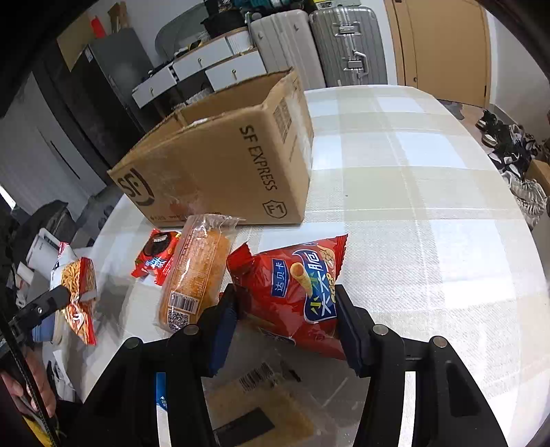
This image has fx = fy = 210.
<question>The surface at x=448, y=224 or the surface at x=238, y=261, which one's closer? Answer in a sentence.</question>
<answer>The surface at x=238, y=261 is nearer.</answer>
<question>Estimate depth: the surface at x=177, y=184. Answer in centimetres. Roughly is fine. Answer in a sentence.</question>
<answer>It's about 18cm away.</answer>
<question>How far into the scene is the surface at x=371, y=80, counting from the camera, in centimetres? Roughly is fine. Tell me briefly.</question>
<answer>About 93cm from the camera.</answer>
